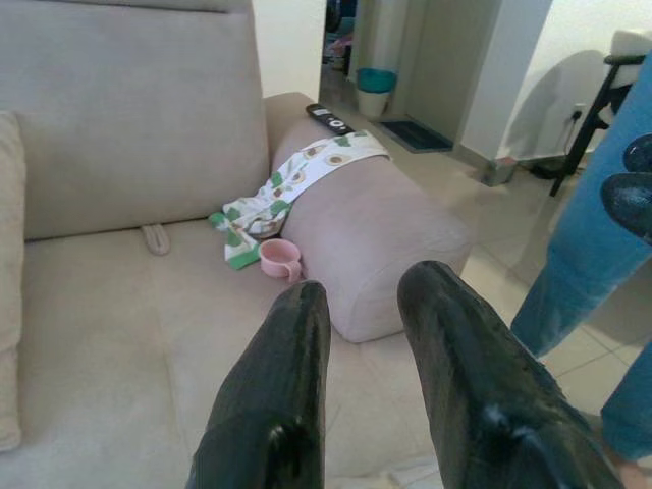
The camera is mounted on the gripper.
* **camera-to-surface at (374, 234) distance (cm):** 66
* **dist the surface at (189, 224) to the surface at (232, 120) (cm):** 24
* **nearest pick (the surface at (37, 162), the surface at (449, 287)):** surface at (449, 287)
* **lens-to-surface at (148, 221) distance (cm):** 86
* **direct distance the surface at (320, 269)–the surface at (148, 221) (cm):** 40
